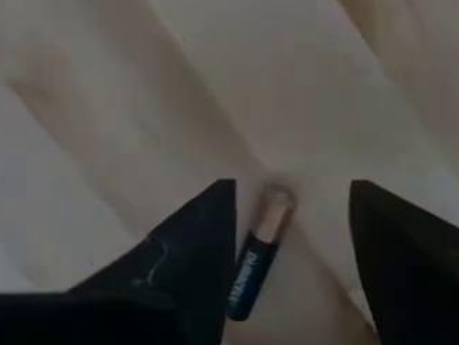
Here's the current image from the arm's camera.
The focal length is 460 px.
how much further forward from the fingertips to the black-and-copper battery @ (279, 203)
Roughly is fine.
2 centimeters
